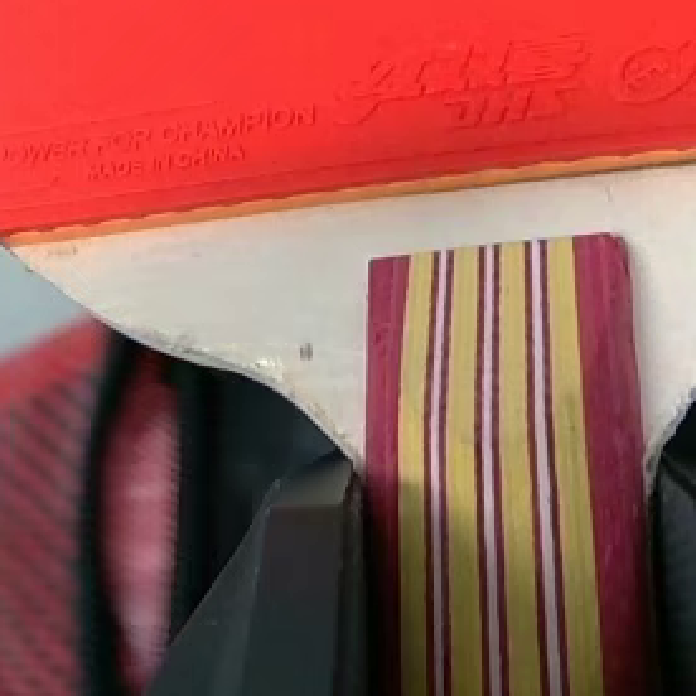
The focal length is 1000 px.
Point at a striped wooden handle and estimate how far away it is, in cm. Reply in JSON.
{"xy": [503, 513], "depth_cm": 8.2}
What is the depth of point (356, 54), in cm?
11.1
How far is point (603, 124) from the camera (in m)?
0.103
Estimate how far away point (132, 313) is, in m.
0.108
